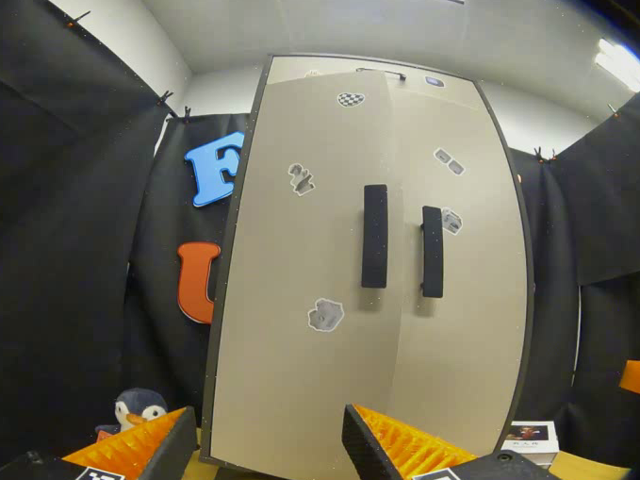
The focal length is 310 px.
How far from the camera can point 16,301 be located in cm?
41.7

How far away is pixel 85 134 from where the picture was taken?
2.253 ft

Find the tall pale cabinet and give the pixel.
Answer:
[331, 378]

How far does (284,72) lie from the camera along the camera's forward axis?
0.601 m

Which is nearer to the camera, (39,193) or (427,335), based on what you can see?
(427,335)

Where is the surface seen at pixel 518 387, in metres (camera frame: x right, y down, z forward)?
(0.331, 0.242, 0.348)

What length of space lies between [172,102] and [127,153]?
572 mm

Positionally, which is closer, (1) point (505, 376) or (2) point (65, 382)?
(1) point (505, 376)

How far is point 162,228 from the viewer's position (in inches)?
38.18

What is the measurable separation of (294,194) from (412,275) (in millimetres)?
209

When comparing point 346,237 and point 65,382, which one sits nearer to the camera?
point 346,237

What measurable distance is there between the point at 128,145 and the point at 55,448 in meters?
1.179

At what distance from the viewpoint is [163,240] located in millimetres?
953

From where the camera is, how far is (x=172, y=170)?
1101 mm

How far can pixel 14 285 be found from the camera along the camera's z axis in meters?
0.420

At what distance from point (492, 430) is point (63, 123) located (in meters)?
1.285

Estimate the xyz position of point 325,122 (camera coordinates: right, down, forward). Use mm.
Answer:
(16, -223, 469)

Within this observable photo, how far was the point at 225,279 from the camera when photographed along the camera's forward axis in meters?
0.410
